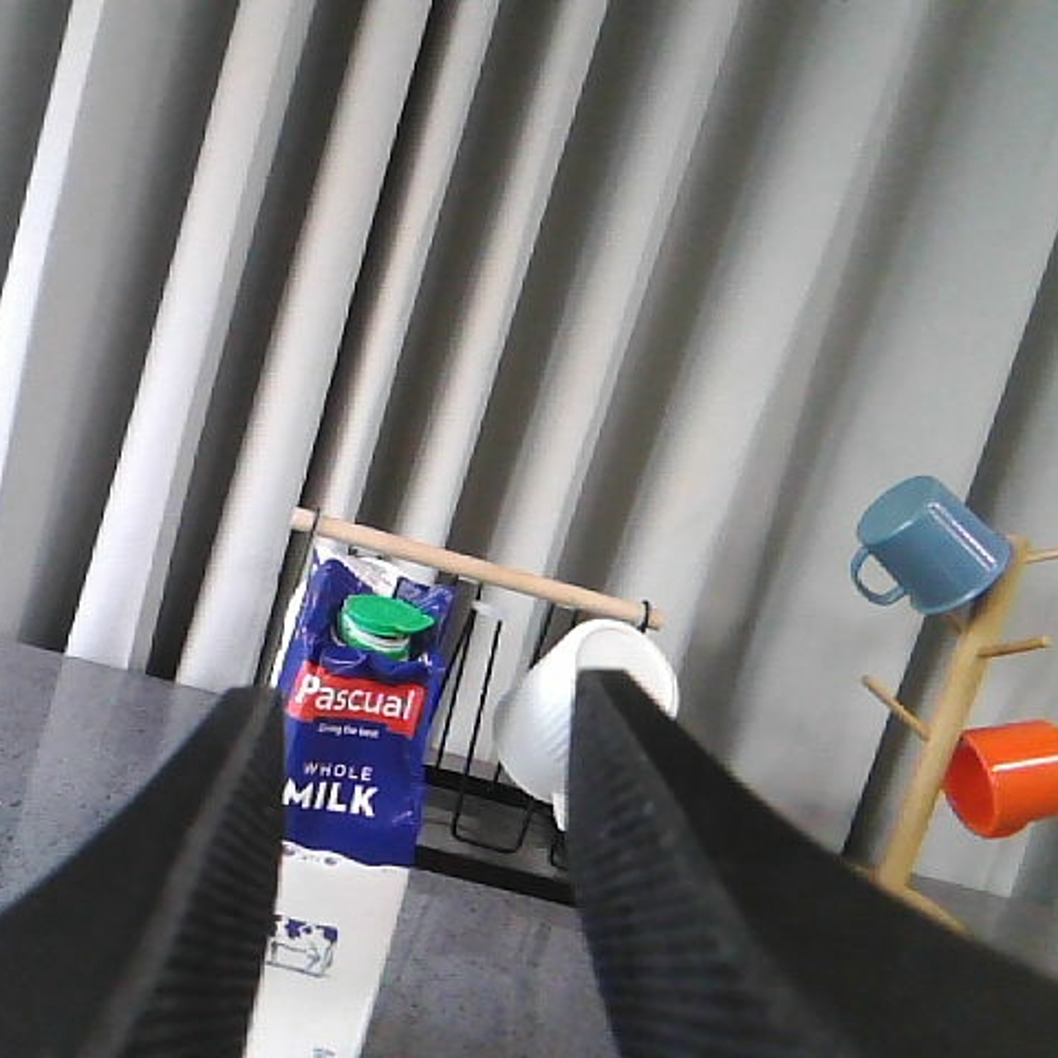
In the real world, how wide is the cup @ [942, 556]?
9.2 centimeters

